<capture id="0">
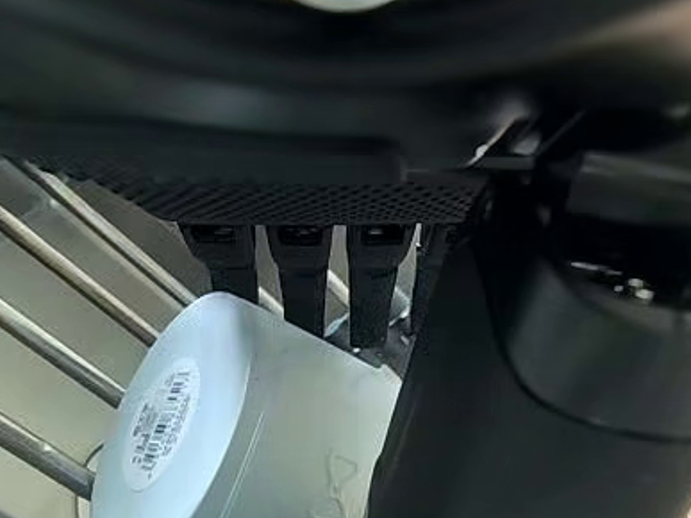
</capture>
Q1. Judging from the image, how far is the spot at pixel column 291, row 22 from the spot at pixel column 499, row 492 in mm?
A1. Around 51 millimeters

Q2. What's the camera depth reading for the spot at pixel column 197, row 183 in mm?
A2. Around 78 millimeters

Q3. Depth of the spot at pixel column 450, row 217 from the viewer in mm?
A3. Around 82 millimeters

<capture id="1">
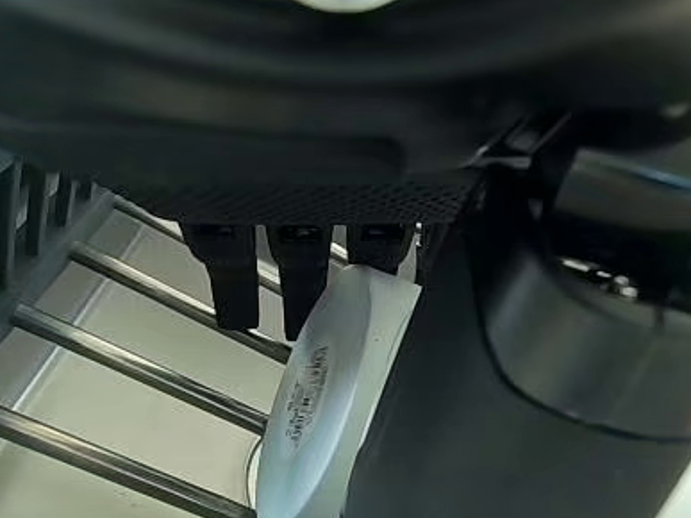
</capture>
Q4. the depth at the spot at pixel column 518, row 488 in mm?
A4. Around 59 millimeters

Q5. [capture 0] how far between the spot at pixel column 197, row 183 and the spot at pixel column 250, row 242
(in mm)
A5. Around 43 millimeters

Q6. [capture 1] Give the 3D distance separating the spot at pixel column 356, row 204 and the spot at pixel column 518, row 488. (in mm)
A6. Around 44 millimeters

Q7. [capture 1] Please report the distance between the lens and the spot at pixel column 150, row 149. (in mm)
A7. Around 61 millimeters

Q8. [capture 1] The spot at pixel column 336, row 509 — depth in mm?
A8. Around 94 millimeters

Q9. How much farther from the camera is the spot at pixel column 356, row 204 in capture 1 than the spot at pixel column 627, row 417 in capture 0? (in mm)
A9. 28 millimeters

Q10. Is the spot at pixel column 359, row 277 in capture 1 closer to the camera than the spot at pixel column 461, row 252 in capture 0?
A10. No

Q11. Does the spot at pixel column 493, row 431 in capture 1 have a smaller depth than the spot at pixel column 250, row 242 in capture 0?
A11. Yes

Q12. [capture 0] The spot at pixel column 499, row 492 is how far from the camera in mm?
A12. Around 58 millimeters

